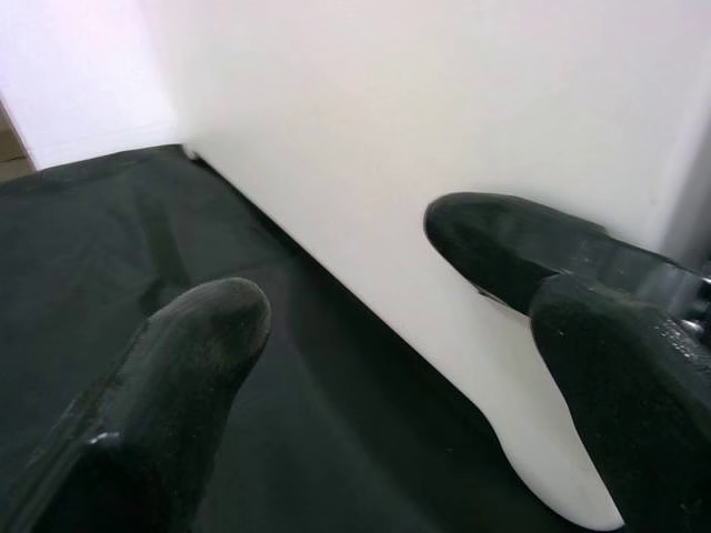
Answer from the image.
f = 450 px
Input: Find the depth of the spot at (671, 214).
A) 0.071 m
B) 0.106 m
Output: B
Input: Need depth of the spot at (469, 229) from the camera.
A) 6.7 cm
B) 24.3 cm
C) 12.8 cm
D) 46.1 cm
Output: C
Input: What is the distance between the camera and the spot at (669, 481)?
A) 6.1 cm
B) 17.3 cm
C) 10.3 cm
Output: A
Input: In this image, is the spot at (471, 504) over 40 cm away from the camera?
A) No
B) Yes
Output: A
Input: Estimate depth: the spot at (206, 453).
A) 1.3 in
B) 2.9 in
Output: B
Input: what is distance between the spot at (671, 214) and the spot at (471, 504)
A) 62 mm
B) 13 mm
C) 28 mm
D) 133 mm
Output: D
